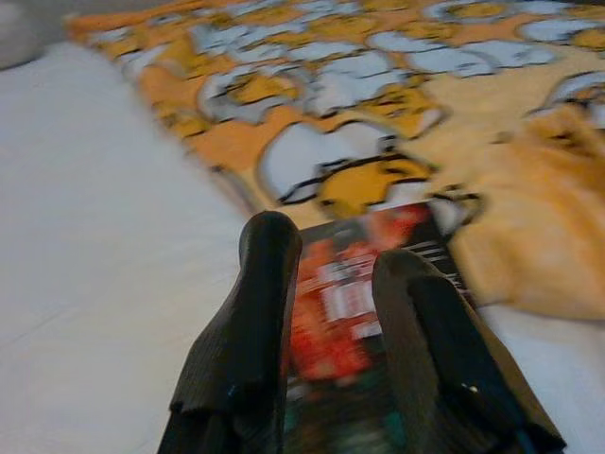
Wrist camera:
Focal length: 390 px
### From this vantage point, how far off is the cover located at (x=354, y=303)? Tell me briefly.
Relative to the camera, the cover located at (x=354, y=303) sits at a depth of 23.2cm.

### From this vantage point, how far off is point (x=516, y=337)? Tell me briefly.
The camera sees point (x=516, y=337) at a depth of 22.4cm.

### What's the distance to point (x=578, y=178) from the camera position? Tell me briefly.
The distance from the camera to point (x=578, y=178) is 24.8cm.

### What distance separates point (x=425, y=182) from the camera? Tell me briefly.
The camera is separated from point (x=425, y=182) by 30.5cm.

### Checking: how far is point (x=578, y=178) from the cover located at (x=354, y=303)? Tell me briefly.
The Euclidean distance from point (x=578, y=178) to the cover located at (x=354, y=303) measures 16.8cm.

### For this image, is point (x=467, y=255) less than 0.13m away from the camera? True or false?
False.

